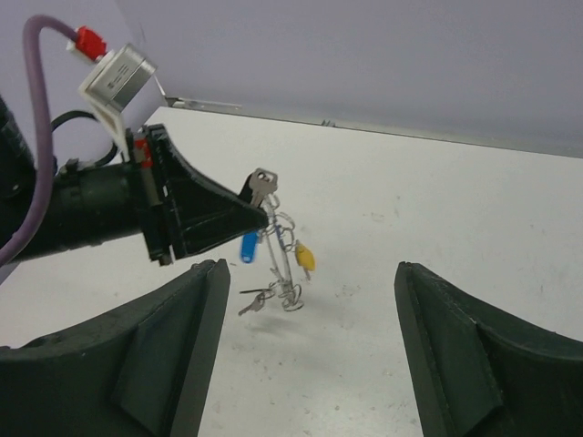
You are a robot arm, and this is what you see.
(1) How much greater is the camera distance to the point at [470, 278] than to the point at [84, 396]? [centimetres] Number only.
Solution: 48.6
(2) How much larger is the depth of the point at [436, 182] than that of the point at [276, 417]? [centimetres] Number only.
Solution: 18.3
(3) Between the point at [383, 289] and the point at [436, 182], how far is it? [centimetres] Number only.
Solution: 23.0
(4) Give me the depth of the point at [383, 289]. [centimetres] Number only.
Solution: 56.4
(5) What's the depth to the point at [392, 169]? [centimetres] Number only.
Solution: 70.9
